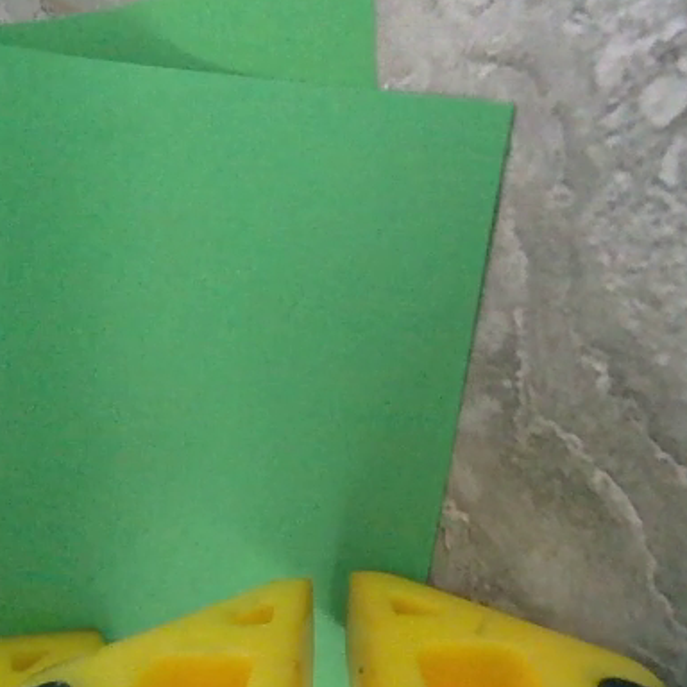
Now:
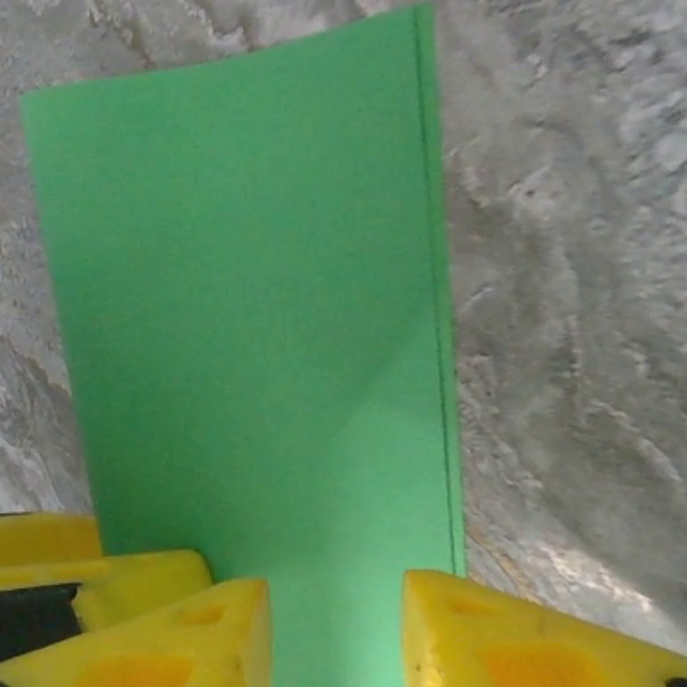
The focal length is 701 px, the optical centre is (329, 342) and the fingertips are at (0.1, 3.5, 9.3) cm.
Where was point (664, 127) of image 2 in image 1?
[656, 68]
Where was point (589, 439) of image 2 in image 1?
[529, 465]
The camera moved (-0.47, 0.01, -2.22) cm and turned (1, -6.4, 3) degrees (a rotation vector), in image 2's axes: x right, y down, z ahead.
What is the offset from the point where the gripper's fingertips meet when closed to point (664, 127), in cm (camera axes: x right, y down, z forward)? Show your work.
Match in image 1: (656, 68)
Lens distortion: small
With the camera's turn undone = (656, 68) rotated by (-1, 6.4, -3) degrees = (738, 46)
Parallax in y = 46 - 127 = -81 px
Pixels from centre = 46 - 342 = -296 px
Depth = (focal length * move down - pixels from centre * move ahead) / parallax = (701 * 0.01 - (-296) * (-2.22)) / (-81) = (7.01 - 657.12) / (-81) = -650.11 / (-81) = 8.0 cm
Right of the camera = (x - centre x) * depth / focal length = (664 - 329) * 8.0 / 701 = 3.8 cm
Down from the camera = (y - centre y) * depth / focal length = (127 - 342) * 8.0 / 701 = -2.5 cm
Offset = (right, down, depth) - fingertips = (3.8, -2.5, 8.0) - (0.1, 3.5, 9.3) = (3.7, -6.0, -1.3) cm
Between the fingers? no
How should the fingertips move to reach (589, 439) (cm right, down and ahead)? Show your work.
Match in image 1: (529, 465)
Lens distortion: small
With the camera's turn undone = (529, 465) rotated by (-1, 6.4, -3) degrees = (624, 470)
Parallax in x = 624 - 589 = 35 px
Pixels from centre = 624 - 329 = 295 px
Depth = (focal length * move right - pixels from centre * move ahead) / parallax = (701 * (-0.47) - 295 * (-2.22)) / 35 = (-329.47 - (-654.9)) / 35 = 325.43 / 35 = 9.3 cm
Right of the camera = (x - centre x) * depth / focal length = (589 - 329) * 9.3 / 701 = 3.4 cm
Down from the camera = (y - centre y) * depth / focal length = (439 - 342) * 9.3 / 701 = 1.3 cm
Offset = (right, down, depth) - fingertips = (3.4, 1.3, 9.3) - (0.1, 3.5, 9.3) = (3.3, -2.2, 0.0) cm
Between the fingers? no
